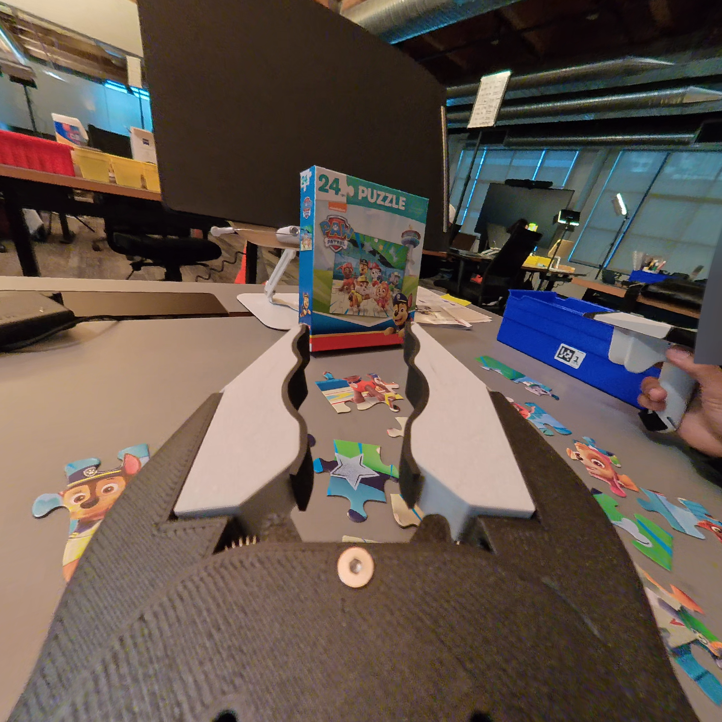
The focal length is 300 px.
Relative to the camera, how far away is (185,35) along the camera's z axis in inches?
12.14

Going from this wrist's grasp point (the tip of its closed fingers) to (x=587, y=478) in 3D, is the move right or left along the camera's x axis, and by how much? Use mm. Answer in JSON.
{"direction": "right", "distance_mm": 215}

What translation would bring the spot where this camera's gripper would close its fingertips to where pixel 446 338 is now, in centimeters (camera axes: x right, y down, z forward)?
(16.2, -2.8, 42.1)

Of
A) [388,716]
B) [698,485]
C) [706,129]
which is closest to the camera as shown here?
[388,716]

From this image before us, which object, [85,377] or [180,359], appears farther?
[180,359]

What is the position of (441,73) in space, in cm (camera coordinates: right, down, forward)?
(128.0, -455.7, 480.8)

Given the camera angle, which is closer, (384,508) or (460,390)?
(460,390)

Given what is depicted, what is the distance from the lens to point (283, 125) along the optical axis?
37.1 centimetres

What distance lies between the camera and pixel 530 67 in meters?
4.119

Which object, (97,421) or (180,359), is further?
(180,359)

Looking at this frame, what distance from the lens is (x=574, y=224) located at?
3.414m

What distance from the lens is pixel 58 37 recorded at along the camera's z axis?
4146mm

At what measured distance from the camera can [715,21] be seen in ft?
9.667

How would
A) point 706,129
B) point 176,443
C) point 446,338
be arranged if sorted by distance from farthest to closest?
point 706,129 → point 446,338 → point 176,443

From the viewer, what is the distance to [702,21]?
3.006 m

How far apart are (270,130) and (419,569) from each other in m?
0.455

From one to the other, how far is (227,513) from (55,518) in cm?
18.3

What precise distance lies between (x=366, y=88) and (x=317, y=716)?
1.939 feet

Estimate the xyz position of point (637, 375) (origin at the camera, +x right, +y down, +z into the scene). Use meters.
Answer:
(0.411, 0.022, 0.451)

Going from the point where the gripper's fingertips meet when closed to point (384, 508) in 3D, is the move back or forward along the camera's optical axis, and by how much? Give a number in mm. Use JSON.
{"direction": "forward", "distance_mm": 61}

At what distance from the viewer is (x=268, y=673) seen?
40 mm

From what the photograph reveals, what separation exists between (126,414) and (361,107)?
48.6cm

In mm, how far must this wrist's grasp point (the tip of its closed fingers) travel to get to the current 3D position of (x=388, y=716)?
129

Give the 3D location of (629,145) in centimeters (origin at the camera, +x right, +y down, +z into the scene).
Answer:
(436.0, -349.9, 492.3)

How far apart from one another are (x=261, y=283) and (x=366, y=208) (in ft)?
6.565

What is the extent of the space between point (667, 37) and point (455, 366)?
5653mm

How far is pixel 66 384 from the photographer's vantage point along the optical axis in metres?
0.260
